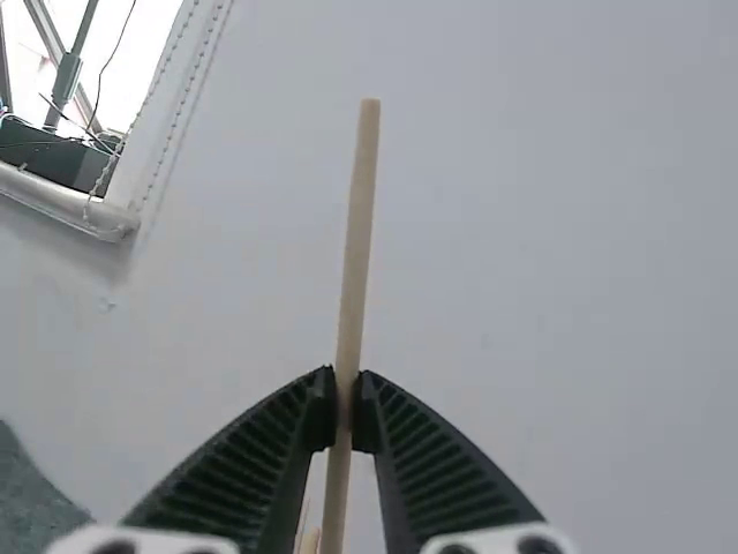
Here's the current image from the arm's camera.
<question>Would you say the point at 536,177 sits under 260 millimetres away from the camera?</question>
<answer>No.</answer>
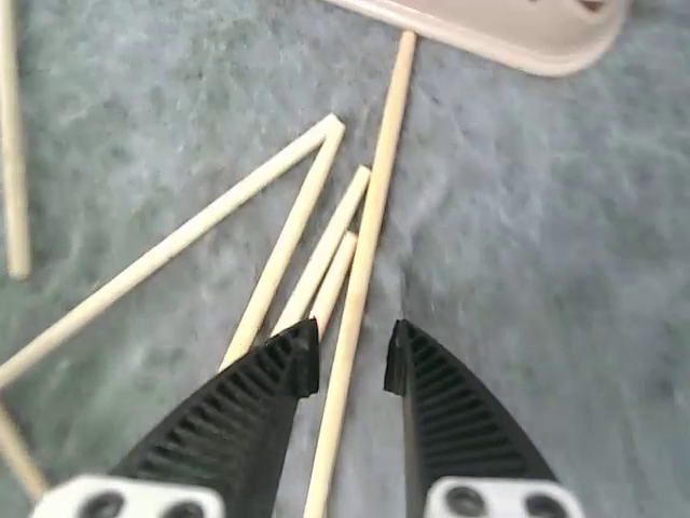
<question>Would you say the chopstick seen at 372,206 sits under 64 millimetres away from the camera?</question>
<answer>No.</answer>
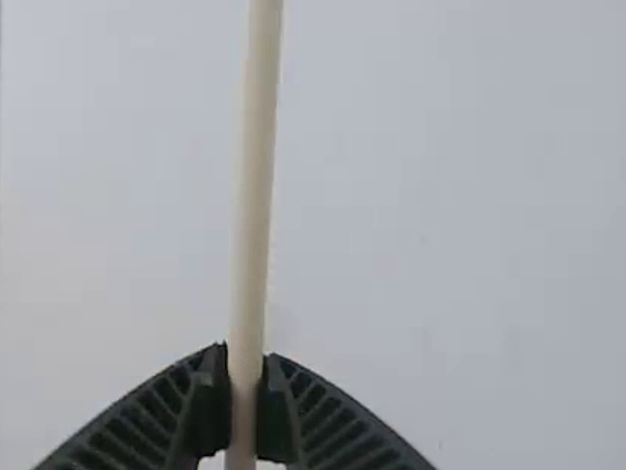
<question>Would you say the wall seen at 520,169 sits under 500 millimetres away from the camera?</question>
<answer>Yes.</answer>
